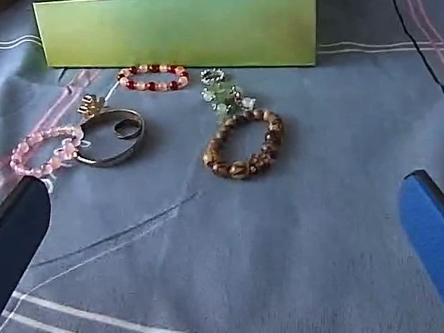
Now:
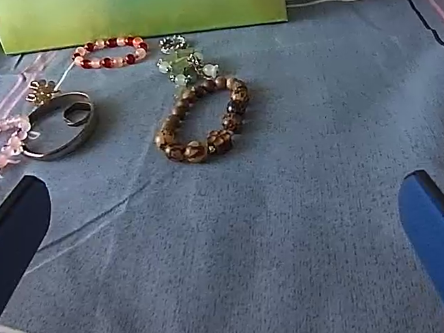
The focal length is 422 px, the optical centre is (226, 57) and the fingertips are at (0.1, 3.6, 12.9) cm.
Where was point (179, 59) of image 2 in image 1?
[221, 90]
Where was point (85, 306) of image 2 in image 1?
[142, 291]
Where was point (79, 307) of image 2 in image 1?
[137, 292]
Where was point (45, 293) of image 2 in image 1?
[104, 280]
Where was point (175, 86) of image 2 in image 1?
[217, 113]
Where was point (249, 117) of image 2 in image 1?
[284, 146]
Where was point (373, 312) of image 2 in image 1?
[385, 305]
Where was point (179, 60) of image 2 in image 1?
[222, 91]
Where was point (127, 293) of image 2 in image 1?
[181, 282]
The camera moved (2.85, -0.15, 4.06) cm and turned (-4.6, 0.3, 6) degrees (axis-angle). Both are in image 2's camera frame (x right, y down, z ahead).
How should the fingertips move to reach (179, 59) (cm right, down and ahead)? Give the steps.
In image 1: (221, 90)
Lens distortion: small
Corrected for the turn = (221, 90) rotated by (4.6, -0.3, -6) degrees = (221, 57)
Shift in x = 221 - 179 = 42 px
Pixels from centre = 221 - 226 = -5 px
Depth = (focal length * move right - pixels from centre * move ahead) / shift = (422 * 2.85 - (-5) * 4.06) / 42 = (1202.7 - (-20.3)) / 42 = 1223 / 42 = 29.1 cm
Right of the camera = (x - centre x) * depth / focal length = (179 - 226) * 29.1 / 422 = -3.2 cm
Down from the camera = (y - centre y) * depth / focal length = (59 - 57) * 29.1 / 422 = 0.1 cm
Offset = (right, down, depth) - fingertips = (-3.2, 0.1, 29.1) - (0.1, 3.6, 12.9) = (-3.3, -3.5, 16.2) cm
Would closing now pinch that exact spot? no
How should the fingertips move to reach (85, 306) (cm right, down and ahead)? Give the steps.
In image 1: (142, 291)
Lens distortion: too large to triangulate
Estimated depth ~ 14.5 cm
Right of the camera ~ -5.9 cm
Down from the camera ~ 10.3 cm
Offset = (right, down, depth) - fingertips = (-5.9, 10.3, 14.5) - (0.1, 3.6, 12.9) = (-6.0, 6.7, 1.6) cm
Would closing now pinch that exact spot? no
